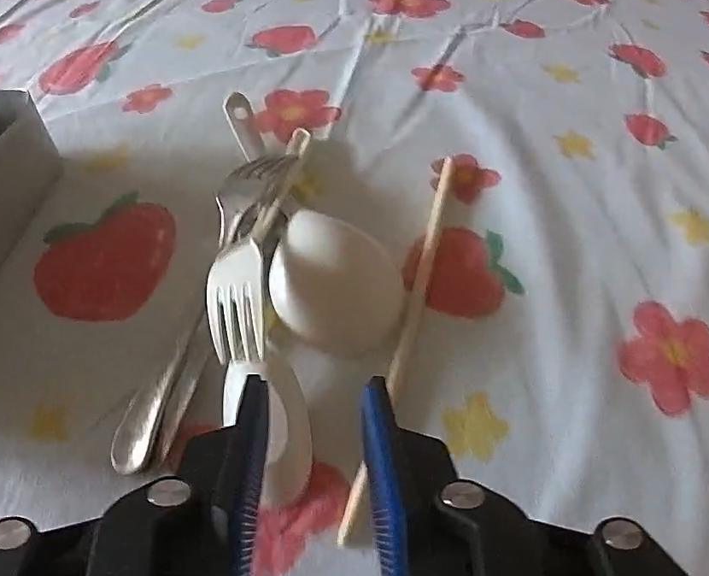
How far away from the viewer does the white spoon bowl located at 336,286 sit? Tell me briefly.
20.1 centimeters or so.
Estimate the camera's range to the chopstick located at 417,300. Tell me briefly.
About 21.9 centimeters from the camera.
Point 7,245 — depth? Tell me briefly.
Point 7,245 sits about 24.2 centimeters away.
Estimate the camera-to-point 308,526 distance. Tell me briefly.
I'd say 16.9 centimeters.
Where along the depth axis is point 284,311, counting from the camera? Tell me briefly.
The camera is 20.0 centimeters from point 284,311.
